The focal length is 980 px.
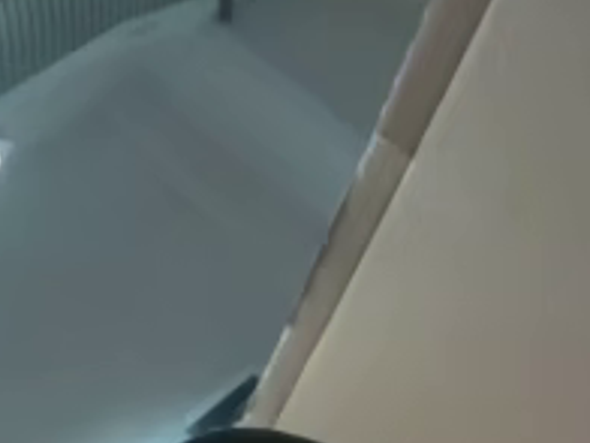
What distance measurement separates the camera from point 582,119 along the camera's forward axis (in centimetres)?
59.4

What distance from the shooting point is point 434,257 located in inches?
29.29

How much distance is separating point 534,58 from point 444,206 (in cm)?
14.6

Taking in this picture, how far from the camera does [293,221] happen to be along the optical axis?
2865mm

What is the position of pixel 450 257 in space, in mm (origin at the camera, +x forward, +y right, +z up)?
(731, 107, -26)

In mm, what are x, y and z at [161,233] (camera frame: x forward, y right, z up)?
(2792, -391, -35)

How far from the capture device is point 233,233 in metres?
2.824

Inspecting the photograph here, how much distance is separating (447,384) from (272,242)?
202.5 centimetres

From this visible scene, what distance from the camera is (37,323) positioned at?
2.590 meters

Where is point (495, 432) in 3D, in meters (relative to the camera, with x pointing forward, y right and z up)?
(0.794, 0.150, -0.163)

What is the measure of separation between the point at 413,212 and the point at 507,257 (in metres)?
0.077

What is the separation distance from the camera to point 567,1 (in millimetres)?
563

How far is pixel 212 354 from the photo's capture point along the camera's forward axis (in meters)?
2.621

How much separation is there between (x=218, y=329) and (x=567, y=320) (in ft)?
6.662

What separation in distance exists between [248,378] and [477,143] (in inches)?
79.12

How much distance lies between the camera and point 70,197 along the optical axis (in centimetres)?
280.8

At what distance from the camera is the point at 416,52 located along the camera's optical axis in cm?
65.9
